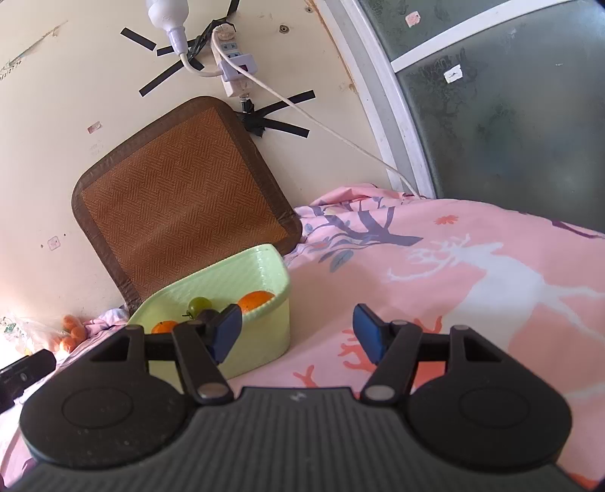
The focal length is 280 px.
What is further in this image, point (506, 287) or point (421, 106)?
point (421, 106)

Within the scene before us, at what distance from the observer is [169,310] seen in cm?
30.5

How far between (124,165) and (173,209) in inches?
5.17

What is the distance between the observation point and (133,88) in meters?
0.430

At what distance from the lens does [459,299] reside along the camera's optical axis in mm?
173

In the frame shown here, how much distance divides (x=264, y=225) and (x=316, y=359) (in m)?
0.366

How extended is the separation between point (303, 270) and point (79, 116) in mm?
537

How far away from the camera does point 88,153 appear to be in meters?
0.428

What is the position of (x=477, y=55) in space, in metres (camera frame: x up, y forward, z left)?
(0.255, 0.261, -0.248)

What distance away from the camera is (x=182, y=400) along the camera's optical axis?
50 mm

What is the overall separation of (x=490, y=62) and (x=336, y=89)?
0.347 m

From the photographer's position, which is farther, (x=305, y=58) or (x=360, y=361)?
(x=305, y=58)

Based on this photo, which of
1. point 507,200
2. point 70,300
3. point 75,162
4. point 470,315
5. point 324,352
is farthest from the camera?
point 70,300

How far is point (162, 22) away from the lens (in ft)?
1.119

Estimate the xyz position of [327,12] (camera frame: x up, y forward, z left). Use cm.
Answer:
(50.5, 46.4, -7.1)

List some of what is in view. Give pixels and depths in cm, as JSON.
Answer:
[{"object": "basket", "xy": [265, 341], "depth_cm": 18.4}, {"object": "green fruit", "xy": [199, 305], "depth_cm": 29.6}]

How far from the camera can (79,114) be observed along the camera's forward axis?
40.4cm

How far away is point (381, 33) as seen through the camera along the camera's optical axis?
0.398m
